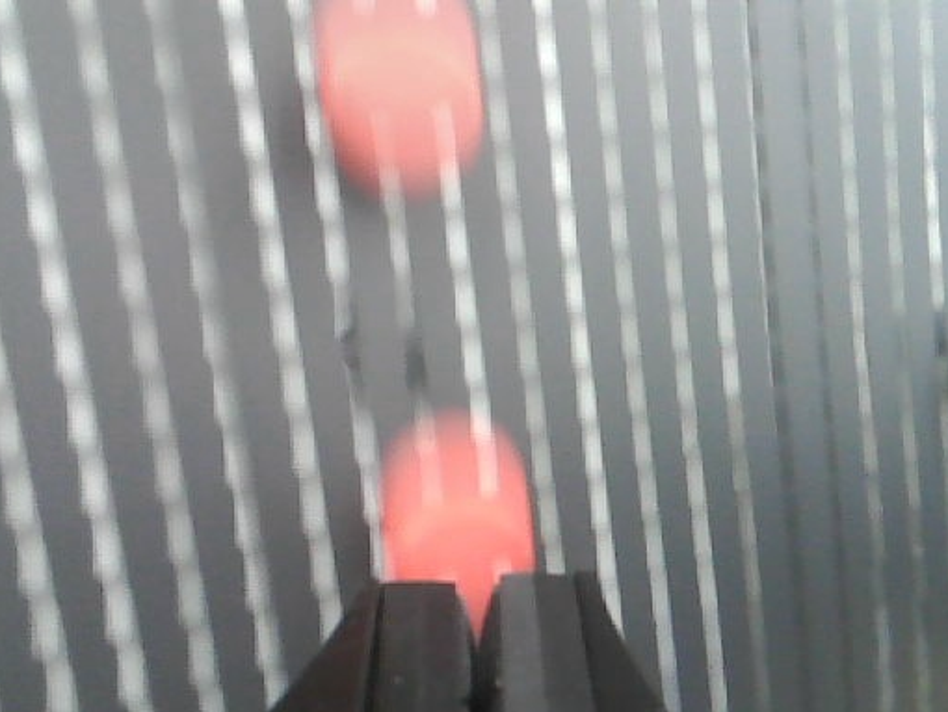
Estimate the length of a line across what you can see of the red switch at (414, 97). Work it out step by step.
Real span ≈ 4.0 cm
Edge pixels: (320, 97), (482, 97)
Apparent span = 482 − 320 = 162 px
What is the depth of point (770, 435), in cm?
27.7
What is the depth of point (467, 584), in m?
0.220
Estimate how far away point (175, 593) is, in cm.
22.2
